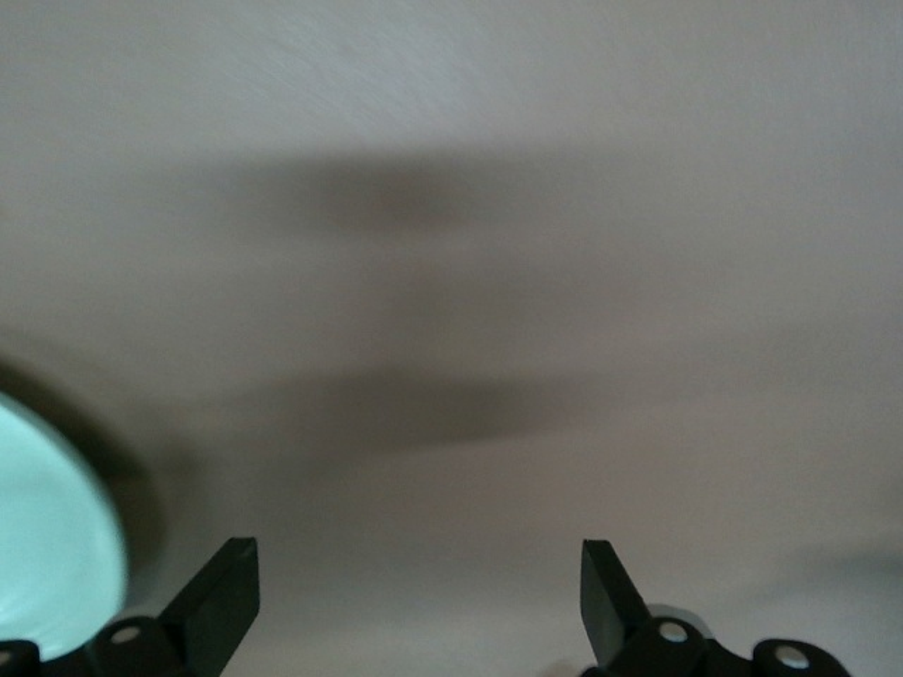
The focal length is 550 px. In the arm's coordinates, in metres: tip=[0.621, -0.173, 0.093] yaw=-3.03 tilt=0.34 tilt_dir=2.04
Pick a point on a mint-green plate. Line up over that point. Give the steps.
Mint-green plate: at (43, 545)
Spot straight below the gripper: (406, 393)
Error right in the picture ≈ -0.169 m
Error up in the picture ≈ -0.056 m
Picture right, in the arm's axes = (cos(yaw), sin(yaw)) = (cos(-3.03), sin(-3.03)) = (-0.994, -0.111)
Picture up, in the arm's axes = (-sin(yaw), cos(yaw)) = (0.111, -0.994)
Move = error right × picture right + error up × picture up = -0.169 × (-0.994, -0.111) + (-0.056) × (0.111, -0.994) = (0.162, 0.074) m
New position = tip + move = (0.621, -0.173) + (0.162, 0.074) = (0.783, -0.099) m
Distance to move = √(0.162² + 0.074²) = 0.178 m
Lined up already (within 0.02 m)? 0.178 ≥ 0.02, so no
